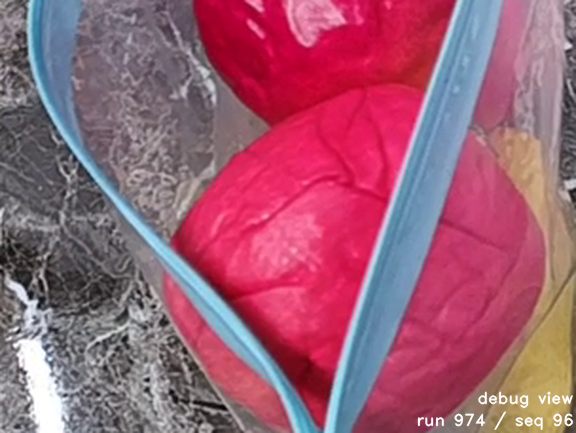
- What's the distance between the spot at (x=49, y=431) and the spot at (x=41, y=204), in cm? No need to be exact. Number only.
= 10
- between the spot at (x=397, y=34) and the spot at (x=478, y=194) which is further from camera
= spot at (x=397, y=34)
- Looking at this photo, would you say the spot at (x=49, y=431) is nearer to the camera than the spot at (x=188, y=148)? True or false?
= true
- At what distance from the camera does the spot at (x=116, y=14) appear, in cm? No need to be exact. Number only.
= 32
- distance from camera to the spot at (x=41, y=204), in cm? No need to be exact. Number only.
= 27
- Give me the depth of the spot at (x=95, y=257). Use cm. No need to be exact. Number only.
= 26
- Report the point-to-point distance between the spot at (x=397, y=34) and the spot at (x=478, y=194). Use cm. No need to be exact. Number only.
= 5
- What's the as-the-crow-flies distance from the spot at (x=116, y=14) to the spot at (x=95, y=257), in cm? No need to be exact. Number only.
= 14
